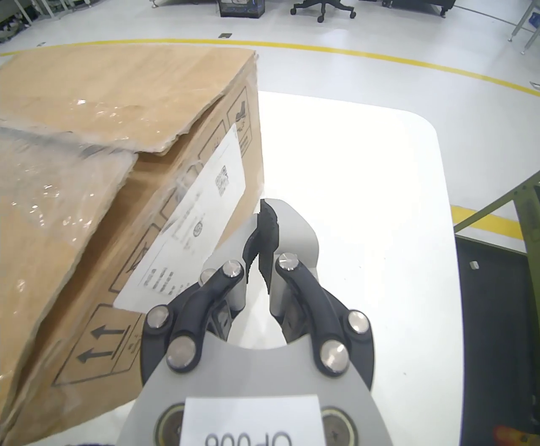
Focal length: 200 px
What's the 3D distance the box at <106, 96> to the surface at <368, 150>? (Unit: centimetres) Just the number. Answer: 31.9
In this picture, how far from the camera is the box at <106, 96>? (Unit: centimetres) Just the number. Answer: 12.5
How far is the surface at <149, 19> from where the picture was taken? (Unit: centimetres) Just the number. Answer: 227.7
the surface at <404, 38> further from lens than the surface at <252, 334>
Return a boolean. Answer: true
What's the z-distance of the surface at <371, 295> from the camera? (Unit: centimetres) Just the number. Answer: 20.9
I want to know how far the surface at <174, 32> is from the camera. (Unit: centimetres) Just the number. Answer: 200.5
Which is at less depth: the surface at <368, 150> or the surface at <290, 116>? Answer: surface at <368, 150>
what is distance between the surface at <252, 334> and the surface at <174, 32>
(Unit: centimetres) Just the number. Answer: 286.1
